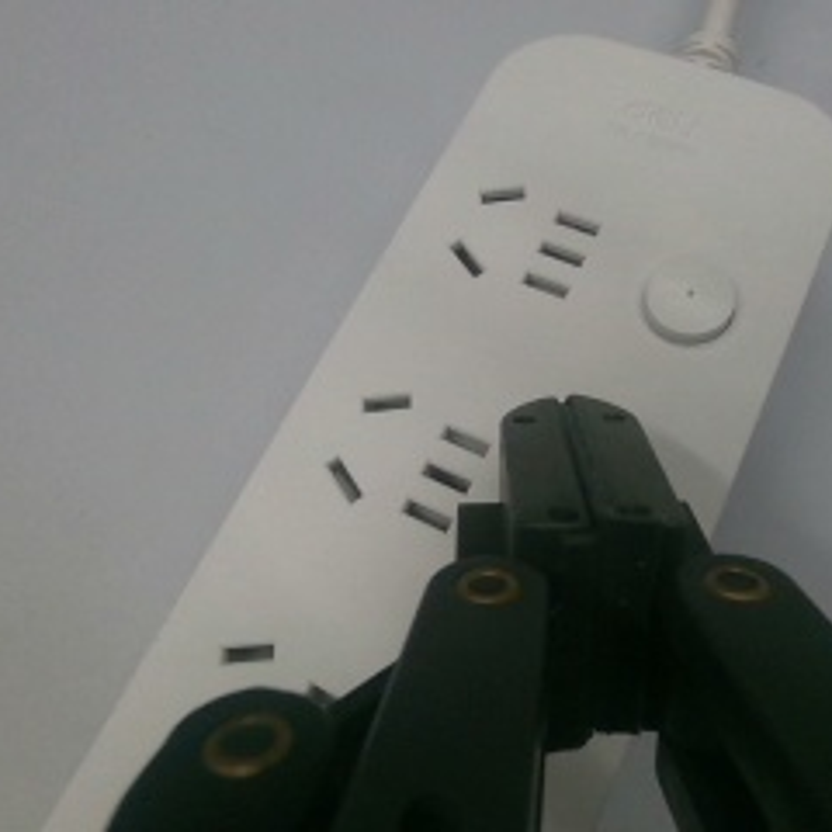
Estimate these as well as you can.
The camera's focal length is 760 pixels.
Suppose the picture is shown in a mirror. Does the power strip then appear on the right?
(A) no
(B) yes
A

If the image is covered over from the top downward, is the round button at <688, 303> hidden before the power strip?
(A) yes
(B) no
B

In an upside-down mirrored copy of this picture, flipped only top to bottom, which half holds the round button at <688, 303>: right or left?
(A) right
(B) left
A

